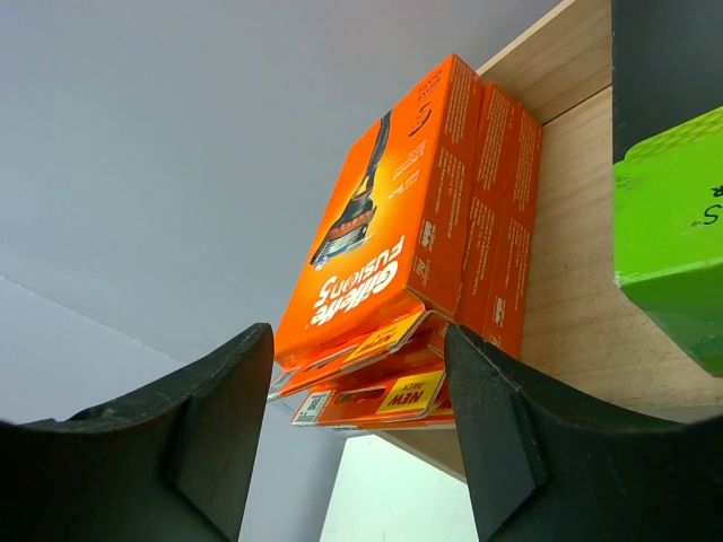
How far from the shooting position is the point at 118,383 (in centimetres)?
80.3

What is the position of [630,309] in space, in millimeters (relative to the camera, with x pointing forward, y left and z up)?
(165, -102, -15)

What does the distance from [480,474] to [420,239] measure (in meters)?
0.087

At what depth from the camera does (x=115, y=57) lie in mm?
390

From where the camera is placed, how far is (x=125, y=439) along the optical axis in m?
0.060

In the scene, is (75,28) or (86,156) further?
(86,156)

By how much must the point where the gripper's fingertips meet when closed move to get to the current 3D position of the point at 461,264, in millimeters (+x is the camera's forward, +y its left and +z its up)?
(27, -43, 21)

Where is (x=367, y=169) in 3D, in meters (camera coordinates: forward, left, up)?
(0.262, -0.005, 0.059)

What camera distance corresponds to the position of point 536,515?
7.1cm

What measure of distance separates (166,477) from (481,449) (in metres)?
0.068

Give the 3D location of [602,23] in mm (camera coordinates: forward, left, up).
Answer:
(226, -125, 127)

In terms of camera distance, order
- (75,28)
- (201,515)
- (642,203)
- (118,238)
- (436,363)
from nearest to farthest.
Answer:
1. (201,515)
2. (642,203)
3. (436,363)
4. (75,28)
5. (118,238)

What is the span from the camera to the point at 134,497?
0.063 meters

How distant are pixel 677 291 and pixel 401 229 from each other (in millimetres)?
98

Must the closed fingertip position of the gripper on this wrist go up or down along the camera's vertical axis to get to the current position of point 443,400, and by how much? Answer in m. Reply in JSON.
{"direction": "down", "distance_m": 0.035}

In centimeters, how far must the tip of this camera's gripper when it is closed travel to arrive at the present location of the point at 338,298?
4.7

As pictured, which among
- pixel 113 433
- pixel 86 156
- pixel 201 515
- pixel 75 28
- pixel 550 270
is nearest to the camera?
pixel 113 433

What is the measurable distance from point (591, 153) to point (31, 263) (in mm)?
804

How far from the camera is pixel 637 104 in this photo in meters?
0.141

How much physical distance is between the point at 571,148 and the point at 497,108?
46 mm

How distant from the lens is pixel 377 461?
2.897 feet

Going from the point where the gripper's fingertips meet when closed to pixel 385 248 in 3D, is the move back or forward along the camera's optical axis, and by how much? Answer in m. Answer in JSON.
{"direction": "forward", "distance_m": 0.034}

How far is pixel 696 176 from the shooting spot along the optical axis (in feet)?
0.363

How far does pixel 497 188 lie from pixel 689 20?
0.099 m

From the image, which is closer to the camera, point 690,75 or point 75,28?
point 690,75

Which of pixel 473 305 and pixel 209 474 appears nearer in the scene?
pixel 209 474

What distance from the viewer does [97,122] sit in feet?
1.479
